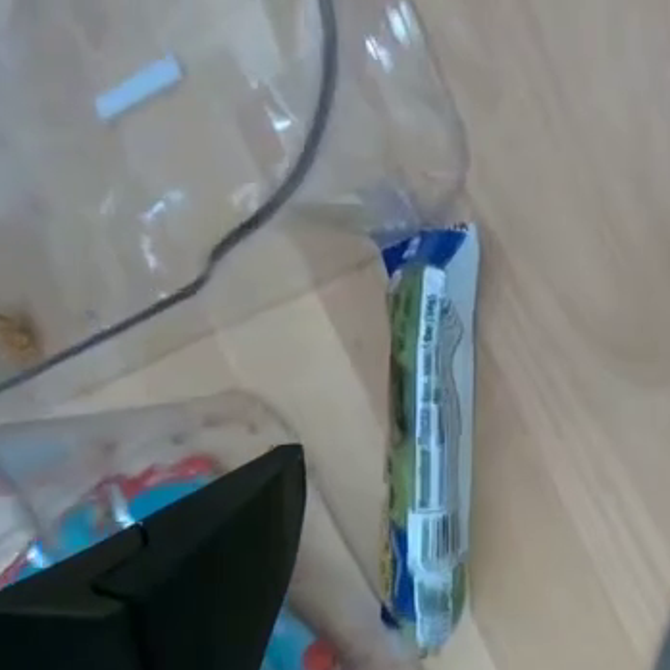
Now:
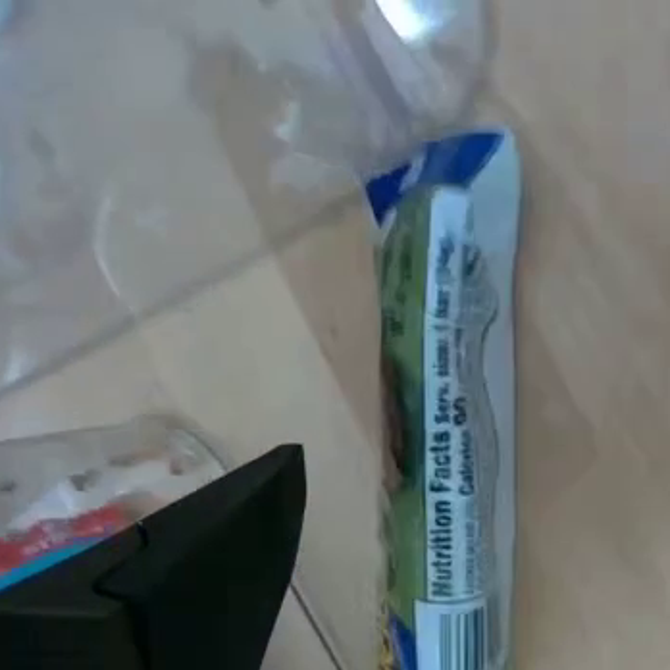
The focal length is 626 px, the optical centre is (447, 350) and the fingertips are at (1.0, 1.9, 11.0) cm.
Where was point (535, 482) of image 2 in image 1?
[486, 443]
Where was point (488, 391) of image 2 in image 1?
[455, 384]
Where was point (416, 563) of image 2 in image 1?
[409, 489]
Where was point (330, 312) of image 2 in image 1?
[354, 329]
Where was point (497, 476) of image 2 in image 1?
[460, 437]
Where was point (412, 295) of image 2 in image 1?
[410, 327]
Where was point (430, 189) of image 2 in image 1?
[421, 266]
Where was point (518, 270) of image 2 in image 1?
[477, 310]
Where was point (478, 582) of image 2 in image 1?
[446, 501]
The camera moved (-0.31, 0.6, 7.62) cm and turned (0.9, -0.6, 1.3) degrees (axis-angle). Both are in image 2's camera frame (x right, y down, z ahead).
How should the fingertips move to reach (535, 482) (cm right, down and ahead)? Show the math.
In image 1: (486, 443)
Lens distortion: small
Corrected for the turn = (486, 443) rotated by (-0.9, 0.6, -1.3) degrees = (495, 452)
Shift in x = 495 - 535 = -40 px
Pixels from centre = 495 - 447 = 48 px
Depth = (focal length * move right - pixels from centre * move ahead) / shift = (626 * (-0.31) - 48 * 7.62) / (-40) = (-194.06 - 365.76) / (-40) = -559.82 / (-40) = 14.0 cm
Right of the camera = (x - centre x) * depth / focal length = (535 - 447) * 14.0 / 626 = 2.0 cm
Down from the camera = (y - centre y) * depth / focal length = (482 - 350) * 14.0 / 626 = 3.0 cm
From the fingertips = (right, down, depth) - fingertips = (2.0, 3.0, 14.0) - (1.0, 1.9, 11.0) = (1.0, 1.1, 3.0) cm
Between the fingers? no
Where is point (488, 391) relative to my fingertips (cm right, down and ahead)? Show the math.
In image 1: (455, 384)
Lens distortion: small
Corrected for the turn = (455, 384) rotated by (-0.9, 0.6, -1.3) degrees = (462, 394)
Shift in x = 462 - 488 = -26 px
Pixels from centre = 462 - 447 = 15 px
Depth = (focal length * move right - pixels from centre * move ahead) / shift = (626 * (-0.31) - 15 * 7.62) / (-26) = (-194.06 - 114.3) / (-26) = -308.36 / (-26) = 11.9 cm
Right of the camera = (x - centre x) * depth / focal length = (488 - 447) * 11.9 / 626 = 0.8 cm
Down from the camera = (y - centre y) * depth / focal length = (391 - 350) * 11.9 / 626 = 0.8 cm
From the fingertips = (right, down, depth) - fingertips = (0.8, 0.8, 11.9) - (1.0, 1.9, 11.0) = (-0.2, -1.1, 0.9) cm
Between the fingers? maybe
